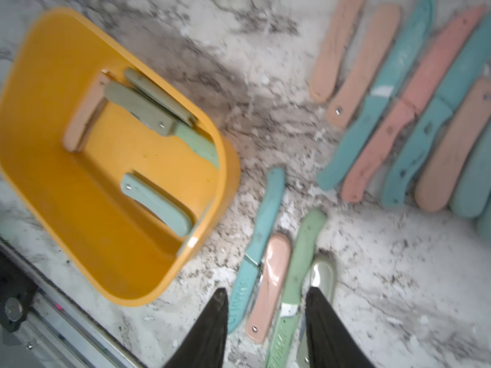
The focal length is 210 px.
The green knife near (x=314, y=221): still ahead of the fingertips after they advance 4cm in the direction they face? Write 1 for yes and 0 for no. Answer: 1
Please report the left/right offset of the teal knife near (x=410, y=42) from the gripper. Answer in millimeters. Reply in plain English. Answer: Seen from the wrist camera, the teal knife near (x=410, y=42) is offset from the fingertips by 117mm right.
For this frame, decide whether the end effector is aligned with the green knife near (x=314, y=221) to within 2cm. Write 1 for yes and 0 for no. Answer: 0
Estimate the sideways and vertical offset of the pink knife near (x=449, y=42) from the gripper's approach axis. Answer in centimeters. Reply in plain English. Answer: The in-plane displacement from the gripper axis to the pink knife near (x=449, y=42) amounts to 14.4cm right and 10.7cm up.
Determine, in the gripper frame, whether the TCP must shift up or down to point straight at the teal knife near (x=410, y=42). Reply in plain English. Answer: To aim directly at the teal knife near (x=410, y=42), the end effector must shift, in its own frame, up.
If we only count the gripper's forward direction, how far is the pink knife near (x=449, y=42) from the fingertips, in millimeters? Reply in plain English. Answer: Counting only the direction the gripper points, the pink knife near (x=449, y=42) is ahead of the jaw tips by 127mm.
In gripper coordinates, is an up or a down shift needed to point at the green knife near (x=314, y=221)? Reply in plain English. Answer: To aim directly at the green knife near (x=314, y=221), the end effector must shift, in its own frame, down.
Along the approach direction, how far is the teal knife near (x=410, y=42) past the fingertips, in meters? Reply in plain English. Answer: The axial distance from the jaws to the teal knife near (x=410, y=42) is 0.131m.
